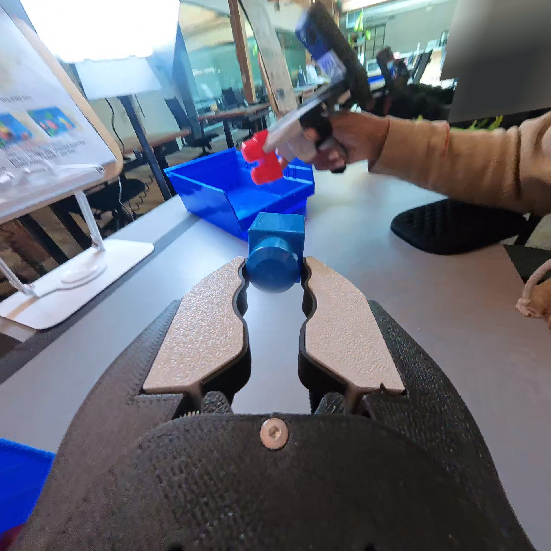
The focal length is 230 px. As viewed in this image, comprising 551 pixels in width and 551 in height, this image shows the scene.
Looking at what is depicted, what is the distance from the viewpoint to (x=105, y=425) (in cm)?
5.4

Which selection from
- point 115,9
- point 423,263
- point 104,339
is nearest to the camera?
point 104,339

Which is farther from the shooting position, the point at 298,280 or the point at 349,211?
the point at 349,211

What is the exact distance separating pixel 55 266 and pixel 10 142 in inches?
87.45

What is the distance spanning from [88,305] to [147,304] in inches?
4.11

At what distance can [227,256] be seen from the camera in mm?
419

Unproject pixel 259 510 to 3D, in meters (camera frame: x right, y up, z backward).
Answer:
(-0.003, -0.040, -0.040)

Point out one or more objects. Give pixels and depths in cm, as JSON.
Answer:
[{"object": "blue bin", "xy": [238, 190], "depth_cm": 66.6}, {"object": "blue block", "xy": [275, 249], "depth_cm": 11.2}]

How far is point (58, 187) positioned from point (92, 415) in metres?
0.417

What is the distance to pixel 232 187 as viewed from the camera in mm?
685

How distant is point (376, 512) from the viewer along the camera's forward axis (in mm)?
40

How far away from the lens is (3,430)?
9.08 inches

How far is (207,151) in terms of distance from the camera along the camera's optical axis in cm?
423.5

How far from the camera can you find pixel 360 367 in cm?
6.8

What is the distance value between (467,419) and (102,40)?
833 millimetres

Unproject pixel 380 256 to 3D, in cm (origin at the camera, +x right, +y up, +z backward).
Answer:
(16.3, 2.9, -35.8)

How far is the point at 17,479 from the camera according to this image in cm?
14.2
